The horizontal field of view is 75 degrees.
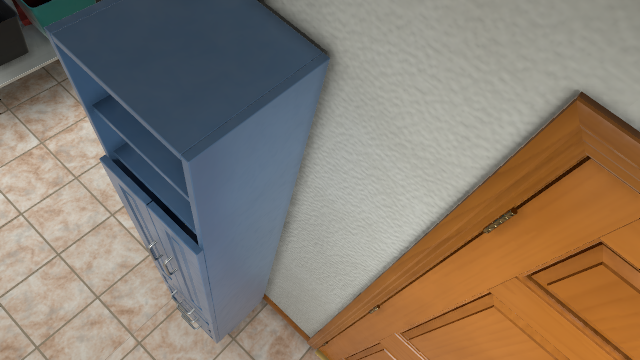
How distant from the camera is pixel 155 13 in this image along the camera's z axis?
72.4cm

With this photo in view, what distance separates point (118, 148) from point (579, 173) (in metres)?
0.93

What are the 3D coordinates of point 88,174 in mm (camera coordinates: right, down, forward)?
(-1404, -33, 2552)

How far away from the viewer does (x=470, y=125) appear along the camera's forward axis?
0.65 metres

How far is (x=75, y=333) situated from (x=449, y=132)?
222.8 cm

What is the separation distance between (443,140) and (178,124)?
42.8 cm

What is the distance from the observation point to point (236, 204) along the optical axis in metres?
0.89

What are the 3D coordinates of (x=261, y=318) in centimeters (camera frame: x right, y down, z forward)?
(-32.5, 77.0, 233.9)

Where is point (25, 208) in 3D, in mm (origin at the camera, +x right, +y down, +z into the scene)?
(-1672, 162, 2389)

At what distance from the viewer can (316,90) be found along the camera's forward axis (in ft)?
2.64

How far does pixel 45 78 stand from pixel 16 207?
945 mm

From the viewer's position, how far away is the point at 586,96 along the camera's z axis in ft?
1.66

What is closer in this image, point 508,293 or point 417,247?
point 508,293

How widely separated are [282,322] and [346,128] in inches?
68.96

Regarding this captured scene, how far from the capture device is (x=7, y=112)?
2.65 metres

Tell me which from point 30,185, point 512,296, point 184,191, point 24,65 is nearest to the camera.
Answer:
point 184,191

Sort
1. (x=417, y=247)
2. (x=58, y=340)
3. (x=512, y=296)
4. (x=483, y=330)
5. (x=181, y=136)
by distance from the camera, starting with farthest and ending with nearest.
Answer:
(x=58, y=340), (x=483, y=330), (x=417, y=247), (x=512, y=296), (x=181, y=136)

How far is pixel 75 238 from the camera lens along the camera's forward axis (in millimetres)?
2361

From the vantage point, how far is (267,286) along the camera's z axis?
218.6 centimetres

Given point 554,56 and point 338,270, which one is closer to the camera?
point 554,56

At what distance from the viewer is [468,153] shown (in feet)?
2.27

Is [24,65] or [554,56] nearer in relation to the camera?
[554,56]

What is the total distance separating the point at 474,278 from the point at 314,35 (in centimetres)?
60.0
